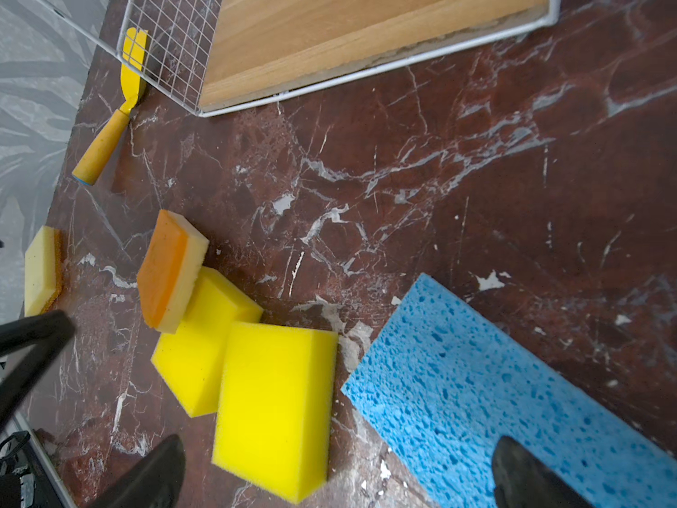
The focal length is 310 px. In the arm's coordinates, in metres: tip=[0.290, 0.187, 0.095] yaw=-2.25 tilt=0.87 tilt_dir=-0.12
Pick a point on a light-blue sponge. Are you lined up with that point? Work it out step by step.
Light-blue sponge: pixel (447, 388)
Where the gripper would land, going straight down: (406, 411)
Error right in the image ≈ 0.020 m
Error up in the image ≈ 0.011 m
Image right, in the arm's axes = (cos(yaw), sin(yaw)) = (cos(-2.25), sin(-2.25)) = (-0.628, -0.778)
Image up, in the arm's axes = (-sin(yaw), cos(yaw)) = (0.778, -0.628)
Move = error right * image right + error up * image up = 0.020 * (-0.628, -0.778) + 0.011 * (0.778, -0.628) = (-0.004, -0.022) m
Goal = tip + move = (0.290, 0.187) + (-0.004, -0.022) = (0.286, 0.165) m
Distance to move = sqrt((-0.004)^2 + (-0.022)^2) = 0.022 m
Lined up (within 0.02 m)? 0.022 >= 0.02, so no
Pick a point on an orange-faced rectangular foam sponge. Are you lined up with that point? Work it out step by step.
Orange-faced rectangular foam sponge: pixel (178, 244)
Where the gripper would land, going straight down: (406, 411)
Error right in the image ≈ -0.148 m
Error up in the image ≈ 0.098 m
Image right, in the arm's axes = (cos(yaw), sin(yaw)) = (cos(-2.25), sin(-2.25)) = (-0.628, -0.778)
Image up, in the arm's axes = (-sin(yaw), cos(yaw)) = (0.778, -0.628)
Move = error right * image right + error up * image up = -0.148 * (-0.628, -0.778) + 0.098 * (0.778, -0.628) = (0.169, 0.054) m
Goal = tip + move = (0.290, 0.187) + (0.169, 0.054) = (0.459, 0.241) m
Distance to move = sqrt(0.169^2 + 0.054^2) = 0.177 m
Lined up (within 0.02 m)? 0.177 >= 0.02, so no
